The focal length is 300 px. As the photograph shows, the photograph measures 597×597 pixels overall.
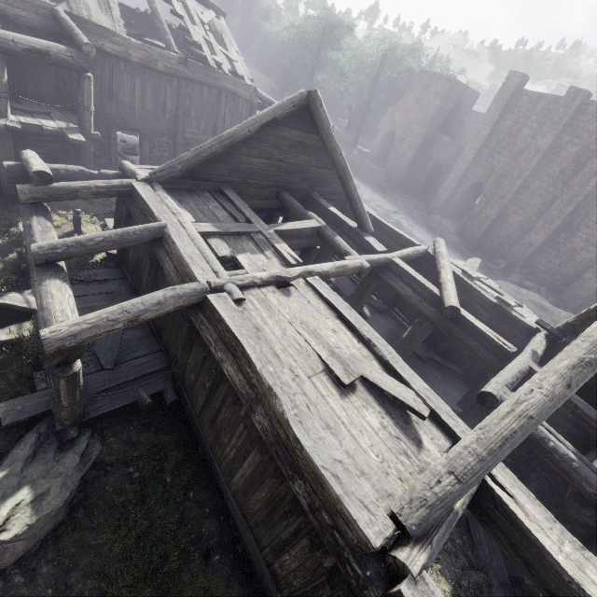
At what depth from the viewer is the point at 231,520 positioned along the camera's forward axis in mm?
5789

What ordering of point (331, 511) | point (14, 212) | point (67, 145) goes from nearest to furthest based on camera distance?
point (331, 511), point (14, 212), point (67, 145)

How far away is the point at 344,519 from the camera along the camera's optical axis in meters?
3.58

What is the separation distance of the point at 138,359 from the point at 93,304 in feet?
7.63

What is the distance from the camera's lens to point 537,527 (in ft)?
13.7

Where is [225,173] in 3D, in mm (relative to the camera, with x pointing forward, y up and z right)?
(9336, 3895, -2290)

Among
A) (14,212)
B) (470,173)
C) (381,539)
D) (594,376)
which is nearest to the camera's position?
(381,539)

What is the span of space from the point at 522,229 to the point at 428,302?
23385 mm

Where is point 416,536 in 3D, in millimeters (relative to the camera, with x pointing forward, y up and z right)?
(3459, -2762, 1367)

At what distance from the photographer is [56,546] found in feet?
16.0

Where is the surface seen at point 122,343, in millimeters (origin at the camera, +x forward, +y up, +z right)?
(7539, -1143, -4441)

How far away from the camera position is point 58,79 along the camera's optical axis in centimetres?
1120

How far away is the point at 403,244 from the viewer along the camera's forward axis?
39.1ft

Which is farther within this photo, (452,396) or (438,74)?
(438,74)

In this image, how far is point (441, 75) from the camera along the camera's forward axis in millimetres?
28984

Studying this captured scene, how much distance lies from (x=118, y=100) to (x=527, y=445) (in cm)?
2077

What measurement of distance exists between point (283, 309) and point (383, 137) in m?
36.1

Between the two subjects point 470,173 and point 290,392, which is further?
point 470,173

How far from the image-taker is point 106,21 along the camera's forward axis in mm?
12258

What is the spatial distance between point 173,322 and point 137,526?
3809 mm

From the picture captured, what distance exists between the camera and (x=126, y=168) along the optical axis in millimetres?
9062

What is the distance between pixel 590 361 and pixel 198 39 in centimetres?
1957

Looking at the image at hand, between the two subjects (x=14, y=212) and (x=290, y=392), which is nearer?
(x=290, y=392)
